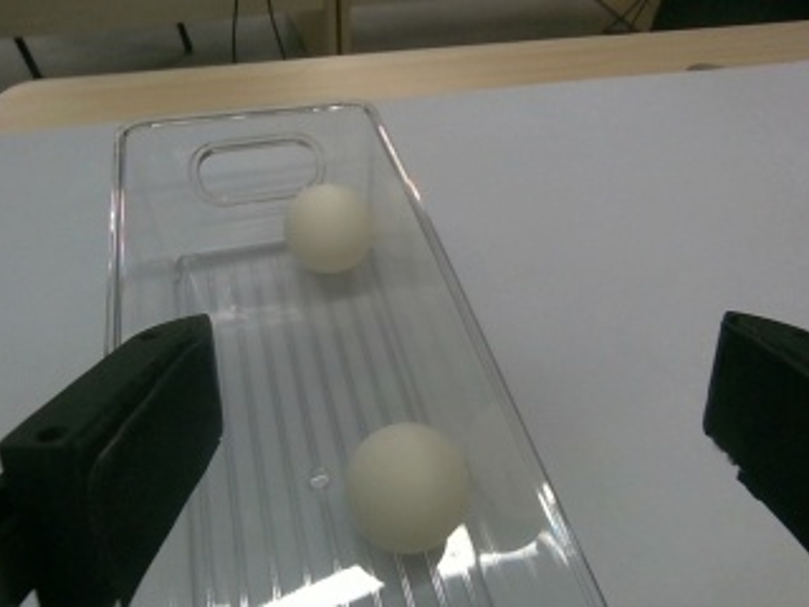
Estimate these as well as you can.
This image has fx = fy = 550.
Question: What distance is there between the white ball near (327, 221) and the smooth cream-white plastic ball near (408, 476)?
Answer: 0.12 metres.

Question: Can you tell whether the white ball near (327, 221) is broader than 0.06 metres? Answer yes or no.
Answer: No.

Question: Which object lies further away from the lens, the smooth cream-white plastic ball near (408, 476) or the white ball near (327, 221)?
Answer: The white ball.

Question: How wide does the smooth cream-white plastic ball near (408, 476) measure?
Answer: 0.04 metres.

